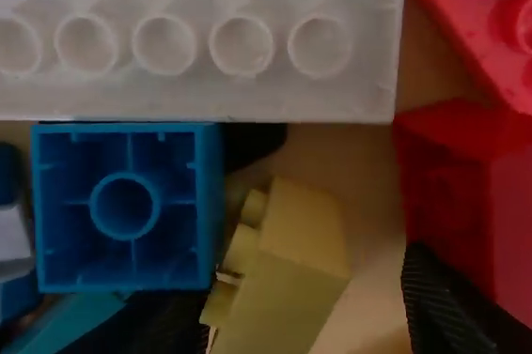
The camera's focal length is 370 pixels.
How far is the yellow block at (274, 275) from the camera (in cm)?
7.1
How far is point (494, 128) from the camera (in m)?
0.072
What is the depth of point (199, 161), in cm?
7.0
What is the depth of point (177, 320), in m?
0.069
